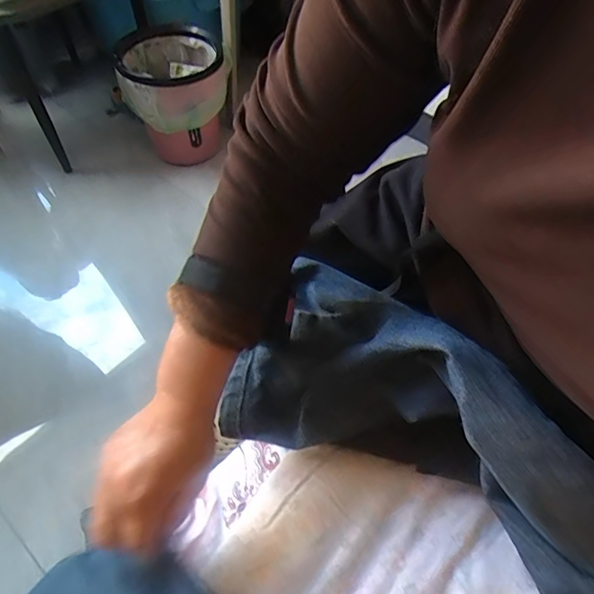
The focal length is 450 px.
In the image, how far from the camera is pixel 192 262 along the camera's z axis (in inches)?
13.75

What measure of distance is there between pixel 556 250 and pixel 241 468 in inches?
14.68

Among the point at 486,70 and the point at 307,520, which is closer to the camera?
the point at 486,70

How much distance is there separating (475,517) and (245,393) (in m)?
0.23

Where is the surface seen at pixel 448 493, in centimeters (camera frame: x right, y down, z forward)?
(13.9, 18.0, 40.7)

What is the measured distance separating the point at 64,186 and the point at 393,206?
3.338 ft

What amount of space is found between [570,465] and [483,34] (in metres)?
0.27

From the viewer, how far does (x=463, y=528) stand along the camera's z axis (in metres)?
0.38

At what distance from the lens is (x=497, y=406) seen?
0.30 meters

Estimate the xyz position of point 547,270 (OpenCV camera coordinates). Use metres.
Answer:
(0.123, -0.013, 0.219)

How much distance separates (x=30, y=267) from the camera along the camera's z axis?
1618mm

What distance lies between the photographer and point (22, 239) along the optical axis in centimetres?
148.4

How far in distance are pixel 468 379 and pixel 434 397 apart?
55mm

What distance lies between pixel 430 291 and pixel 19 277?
1.71m

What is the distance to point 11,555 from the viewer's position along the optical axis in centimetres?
76.7

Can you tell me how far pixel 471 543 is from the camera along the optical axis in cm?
37.3

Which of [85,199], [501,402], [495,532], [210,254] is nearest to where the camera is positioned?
[501,402]

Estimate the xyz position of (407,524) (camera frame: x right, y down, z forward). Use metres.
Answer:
(0.096, 0.198, 0.387)

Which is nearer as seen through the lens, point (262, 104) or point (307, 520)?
point (262, 104)

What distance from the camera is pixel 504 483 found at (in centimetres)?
30.7

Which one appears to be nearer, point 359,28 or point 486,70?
point 486,70

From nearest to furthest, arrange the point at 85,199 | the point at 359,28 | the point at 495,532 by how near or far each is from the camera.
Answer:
1. the point at 359,28
2. the point at 495,532
3. the point at 85,199

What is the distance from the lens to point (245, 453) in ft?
1.57
